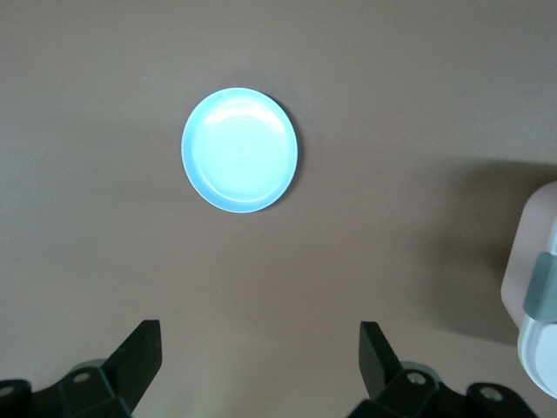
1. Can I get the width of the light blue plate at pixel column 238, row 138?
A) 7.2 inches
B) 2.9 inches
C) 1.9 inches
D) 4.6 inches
A) 7.2 inches
